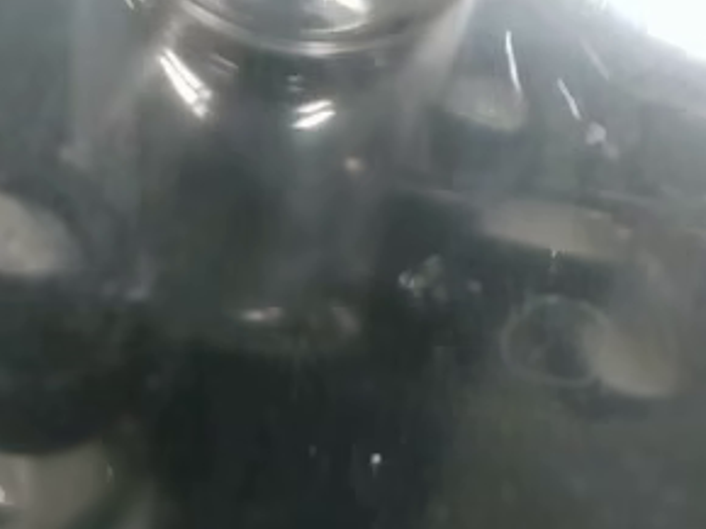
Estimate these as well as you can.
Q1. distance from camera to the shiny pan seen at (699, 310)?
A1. The shiny pan seen at (699, 310) has a depth from the camera of 172 mm.

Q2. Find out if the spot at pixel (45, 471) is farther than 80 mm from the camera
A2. Yes

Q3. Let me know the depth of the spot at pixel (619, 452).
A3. In this image, the depth of the spot at pixel (619, 452) is roughly 163 mm.

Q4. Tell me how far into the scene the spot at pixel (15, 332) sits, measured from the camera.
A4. The picture puts the spot at pixel (15, 332) at a depth of 158 mm.

